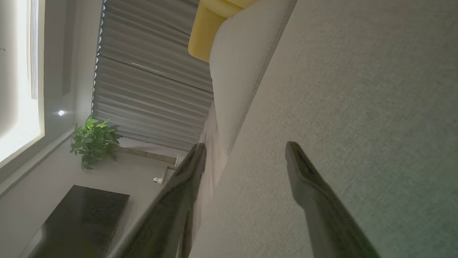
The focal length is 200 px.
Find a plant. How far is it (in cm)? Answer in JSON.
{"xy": [94, 143], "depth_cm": 296.9}
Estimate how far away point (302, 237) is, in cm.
17.0
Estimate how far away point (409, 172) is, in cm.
11.1
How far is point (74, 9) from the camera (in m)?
2.700
